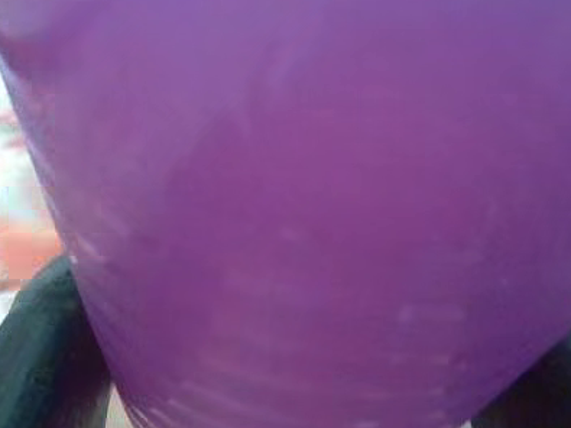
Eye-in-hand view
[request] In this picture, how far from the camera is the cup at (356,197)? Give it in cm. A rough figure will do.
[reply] 5 centimeters.
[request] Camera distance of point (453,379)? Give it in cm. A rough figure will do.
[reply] 6 centimeters.
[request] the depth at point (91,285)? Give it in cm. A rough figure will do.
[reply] 6 centimeters.
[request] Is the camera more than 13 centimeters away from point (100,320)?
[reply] No.
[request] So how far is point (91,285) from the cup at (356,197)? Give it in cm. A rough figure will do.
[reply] 3 centimeters.
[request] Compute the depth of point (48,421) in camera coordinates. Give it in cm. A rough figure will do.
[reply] 6 centimeters.
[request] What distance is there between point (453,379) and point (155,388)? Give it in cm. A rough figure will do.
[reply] 3 centimeters.
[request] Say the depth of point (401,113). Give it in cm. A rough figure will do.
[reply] 5 centimeters.
